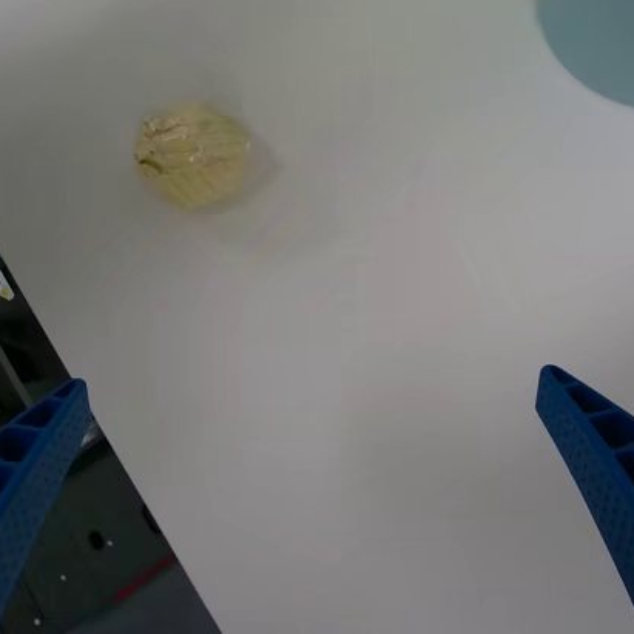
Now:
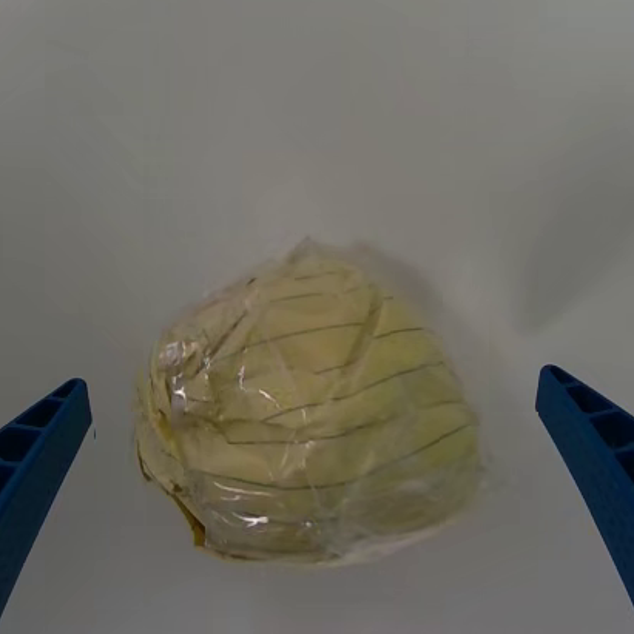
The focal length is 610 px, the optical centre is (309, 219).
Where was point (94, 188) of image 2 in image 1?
[101, 107]
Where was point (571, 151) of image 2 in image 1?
[288, 68]
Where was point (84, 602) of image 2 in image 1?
[110, 273]
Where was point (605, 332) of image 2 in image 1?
[307, 128]
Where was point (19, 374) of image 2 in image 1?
[73, 186]
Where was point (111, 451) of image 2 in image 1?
[118, 209]
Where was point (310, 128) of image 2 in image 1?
[189, 73]
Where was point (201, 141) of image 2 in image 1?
[145, 83]
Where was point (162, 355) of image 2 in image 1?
[142, 121]
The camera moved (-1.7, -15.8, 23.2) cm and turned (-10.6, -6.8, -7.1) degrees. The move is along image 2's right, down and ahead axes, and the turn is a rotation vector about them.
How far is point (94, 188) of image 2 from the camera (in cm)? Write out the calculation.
Same point in image 1: (101, 107)
Lens distortion: small
With the camera's turn undone = (101, 107) rotated by (10.6, 6.8, 7.1) degrees = (192, -31)
Disparity in y = -31 − 188 = -219 px
Pixels from centre = -31 − 219 = -250 px
Depth = (focal length × move down − pixels from centre × move ahead) ÷ disparity = (610 × (-15.8) − (-250) × 23.2) ÷ (-219) = (-9638 − (-5800)) ÷ (-219) = -3838 ÷ (-219) = 17.5 cm
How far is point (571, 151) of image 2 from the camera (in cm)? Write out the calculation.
Same point in image 1: (288, 68)
Lens distortion: small
With the camera's turn undone = (288, 68) rotated by (10.6, 6.8, 7.1) degrees = (389, -57)
Disparity in y = -57 − 151 = -208 px
Pixels from centre = -57 − 219 = -276 px
Depth = (focal length × move down − pixels from centre × move ahead) ÷ disparity = (610 × (-15.8) − (-276) × 23.2) ÷ (-208) = (-9638 − (-6403.2)) ÷ (-208) = -3234.8 ÷ (-208) = 15.6 cm
